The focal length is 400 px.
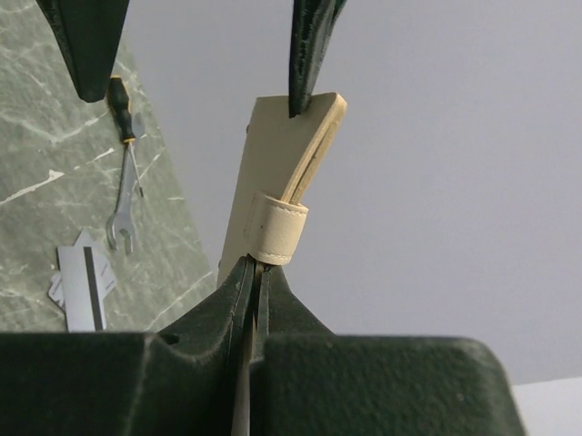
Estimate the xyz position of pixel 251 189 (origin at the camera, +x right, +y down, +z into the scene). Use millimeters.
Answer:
(-15, -11, 146)

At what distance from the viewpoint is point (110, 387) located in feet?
0.098

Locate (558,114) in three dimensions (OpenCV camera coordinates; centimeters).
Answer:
(39.4, -15.2, 59.3)

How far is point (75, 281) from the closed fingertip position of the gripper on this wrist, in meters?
0.296

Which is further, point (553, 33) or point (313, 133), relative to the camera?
point (553, 33)

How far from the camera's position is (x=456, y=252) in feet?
2.260

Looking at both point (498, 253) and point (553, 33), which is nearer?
point (553, 33)

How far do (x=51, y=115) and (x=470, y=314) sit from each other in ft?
2.373

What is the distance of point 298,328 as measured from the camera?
81 mm

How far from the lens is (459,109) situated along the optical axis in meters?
0.603

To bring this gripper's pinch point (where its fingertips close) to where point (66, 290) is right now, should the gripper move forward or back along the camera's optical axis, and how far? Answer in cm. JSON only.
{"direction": "forward", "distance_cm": 20.6}

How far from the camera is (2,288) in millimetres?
290

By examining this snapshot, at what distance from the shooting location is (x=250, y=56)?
1.958 feet

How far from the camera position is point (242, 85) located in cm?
61.3

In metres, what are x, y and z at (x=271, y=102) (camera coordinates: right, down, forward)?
(-0.008, -0.045, 0.154)

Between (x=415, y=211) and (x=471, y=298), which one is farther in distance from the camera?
(x=471, y=298)

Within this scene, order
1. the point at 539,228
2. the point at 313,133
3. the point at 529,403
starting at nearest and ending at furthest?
the point at 313,133 → the point at 539,228 → the point at 529,403

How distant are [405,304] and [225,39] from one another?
54.8 centimetres

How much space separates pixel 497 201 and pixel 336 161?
10.56 inches

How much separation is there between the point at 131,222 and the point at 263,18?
1.152 ft

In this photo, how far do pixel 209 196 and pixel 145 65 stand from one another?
9.17 inches

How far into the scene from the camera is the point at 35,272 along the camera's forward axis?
32.6cm

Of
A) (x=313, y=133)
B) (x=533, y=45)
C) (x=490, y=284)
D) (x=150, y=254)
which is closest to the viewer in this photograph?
(x=313, y=133)

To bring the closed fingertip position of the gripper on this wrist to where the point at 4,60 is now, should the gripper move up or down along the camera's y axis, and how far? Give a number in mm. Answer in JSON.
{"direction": "up", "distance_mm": 160}

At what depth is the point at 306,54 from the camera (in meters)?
0.131

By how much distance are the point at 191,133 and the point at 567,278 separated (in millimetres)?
685

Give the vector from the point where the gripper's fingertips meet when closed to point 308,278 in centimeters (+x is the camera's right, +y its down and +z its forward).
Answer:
(4.4, 9.3, 58.3)
